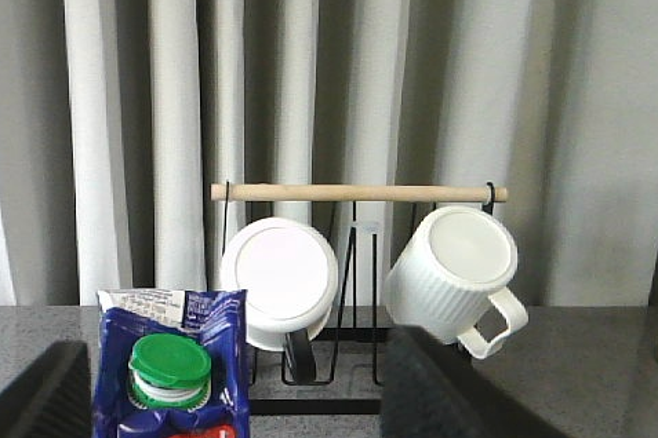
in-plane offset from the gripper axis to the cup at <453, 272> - Right 150mm and down 143mm
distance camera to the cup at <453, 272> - 492mm
